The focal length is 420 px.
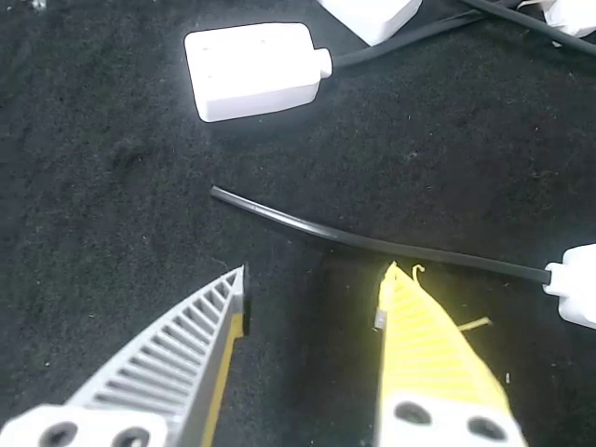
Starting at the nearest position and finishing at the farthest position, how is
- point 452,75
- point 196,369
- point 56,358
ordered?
point 196,369
point 56,358
point 452,75

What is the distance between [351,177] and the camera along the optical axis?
0.168m

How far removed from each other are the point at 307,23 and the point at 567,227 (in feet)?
0.434

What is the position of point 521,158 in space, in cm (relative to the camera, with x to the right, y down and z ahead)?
(9.3, -2.3, 16.8)

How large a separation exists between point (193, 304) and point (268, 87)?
8.7 cm

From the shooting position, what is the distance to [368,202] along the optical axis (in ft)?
0.542

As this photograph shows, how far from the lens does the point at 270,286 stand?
15.9 cm

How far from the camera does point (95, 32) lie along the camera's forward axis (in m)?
0.183

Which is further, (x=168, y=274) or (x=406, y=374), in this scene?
(x=168, y=274)

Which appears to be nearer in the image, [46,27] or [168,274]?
[168,274]

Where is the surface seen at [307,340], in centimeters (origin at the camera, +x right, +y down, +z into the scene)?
(0.8, 4.5, 15.4)

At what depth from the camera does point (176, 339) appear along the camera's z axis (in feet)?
0.312

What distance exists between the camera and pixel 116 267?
0.528 feet

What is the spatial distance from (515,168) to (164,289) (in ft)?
0.471

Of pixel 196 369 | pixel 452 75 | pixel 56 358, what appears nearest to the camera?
pixel 196 369

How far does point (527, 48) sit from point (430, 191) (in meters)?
0.077

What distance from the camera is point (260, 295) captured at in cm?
15.8

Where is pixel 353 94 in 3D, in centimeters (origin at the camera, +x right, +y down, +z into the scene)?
(2.7, -5.0, 17.5)

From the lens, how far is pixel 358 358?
153 millimetres

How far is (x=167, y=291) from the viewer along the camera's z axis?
159 mm

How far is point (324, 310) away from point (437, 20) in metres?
0.131

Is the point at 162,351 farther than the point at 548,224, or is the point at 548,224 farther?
the point at 548,224

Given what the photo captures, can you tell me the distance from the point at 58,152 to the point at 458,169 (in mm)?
160
